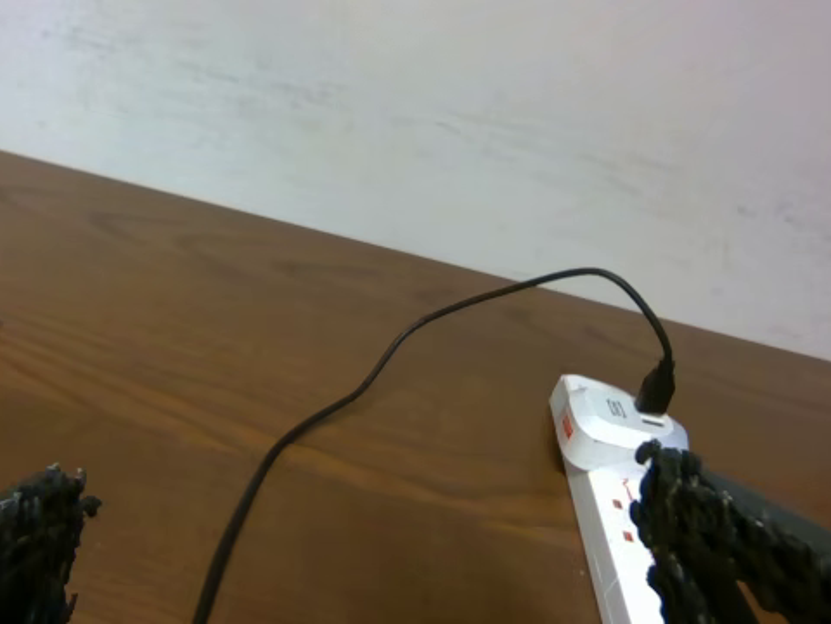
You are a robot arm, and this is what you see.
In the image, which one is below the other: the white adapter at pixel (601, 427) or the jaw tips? The jaw tips.
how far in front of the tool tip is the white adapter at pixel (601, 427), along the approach Approximately 19.8 centimetres.
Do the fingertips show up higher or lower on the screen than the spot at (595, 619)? Higher.
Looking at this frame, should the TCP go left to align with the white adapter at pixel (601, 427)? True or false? False.
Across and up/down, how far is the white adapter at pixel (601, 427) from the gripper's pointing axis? Right by 14.9 centimetres, down by 12.7 centimetres.
